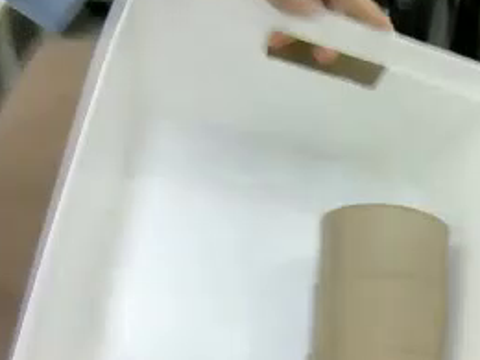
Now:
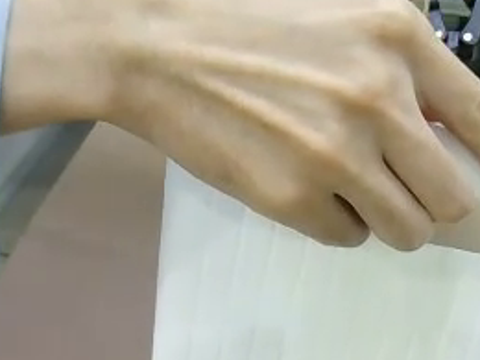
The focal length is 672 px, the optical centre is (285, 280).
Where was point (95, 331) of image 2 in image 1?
out of view
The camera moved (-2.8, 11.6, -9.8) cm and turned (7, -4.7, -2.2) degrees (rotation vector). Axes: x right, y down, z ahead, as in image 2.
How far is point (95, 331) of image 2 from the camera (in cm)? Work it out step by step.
Same point in image 1: out of view, so can't triangulate
Depth ≈ 62.9 cm
